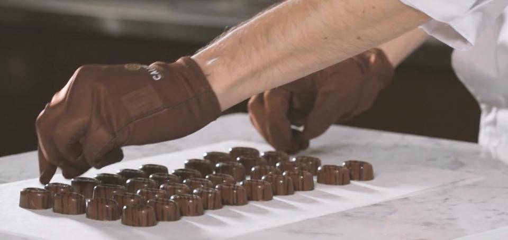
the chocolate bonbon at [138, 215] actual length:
0.03 m
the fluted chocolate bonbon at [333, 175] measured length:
0.03 m
